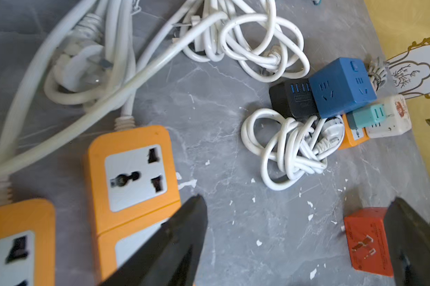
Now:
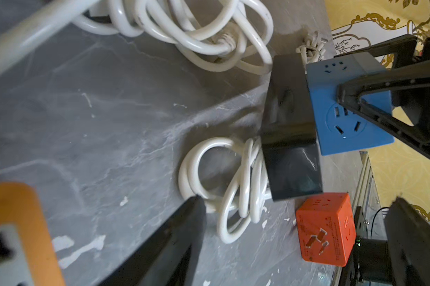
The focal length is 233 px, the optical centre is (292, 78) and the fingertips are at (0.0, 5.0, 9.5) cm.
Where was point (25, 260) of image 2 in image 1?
[163, 165]
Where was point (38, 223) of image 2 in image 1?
[169, 149]
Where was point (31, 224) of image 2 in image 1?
[166, 149]
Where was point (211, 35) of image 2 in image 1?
[263, 50]
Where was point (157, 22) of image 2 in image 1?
[231, 47]
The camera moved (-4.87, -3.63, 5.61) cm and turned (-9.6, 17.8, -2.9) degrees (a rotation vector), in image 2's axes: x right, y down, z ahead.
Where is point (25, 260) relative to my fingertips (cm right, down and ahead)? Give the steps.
Match in image 1: (163, 165)
Lens distortion: small
Corrected for the turn = (163, 165) rotated by (9.6, -17.8, 2.9) degrees = (51, 130)
Shift in y = 130 - 260 = -130 px
Pixels from centre = 130 - 78 = 52 px
Depth = (focal length * move down - pixels from centre * move ahead) / shift = (233 * (-3.63) - 52 * 5.61) / (-130) = (-845.79 - 291.72) / (-130) = -1137.51 / (-130) = 8.8 cm
Right of the camera ≈ -10.1 cm
Down from the camera ≈ 6.4 cm
From the fingertips = (right, down, depth) - fingertips = (-10.1, 6.4, 8.8) - (0.0, 5.0, 9.5) = (-10.1, 1.4, -0.7) cm
Would the fingertips close on that exact spot? no
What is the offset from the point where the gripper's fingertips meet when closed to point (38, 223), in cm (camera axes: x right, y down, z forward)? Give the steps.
Match in image 1: (169, 149)
Lens distortion: small
Corrected for the turn = (169, 149) rotated by (9.6, -17.8, 2.9) degrees = (59, 111)
Shift in y = 111 - 223 = -112 px
Pixels from centre = 111 - 78 = 33 px
Depth = (focal length * move down - pixels from centre * move ahead) / shift = (233 * (-3.63) - 33 * 5.61) / (-112) = (-845.79 - 185.13) / (-112) = -1030.92 / (-112) = 9.2 cm
Right of the camera ≈ -10.1 cm
Down from the camera ≈ 5.4 cm
From the fingertips = (right, down, depth) - fingertips = (-10.1, 5.4, 9.2) - (0.0, 5.0, 9.5) = (-10.1, 0.4, -0.3) cm
Would the fingertips close on that exact spot? no
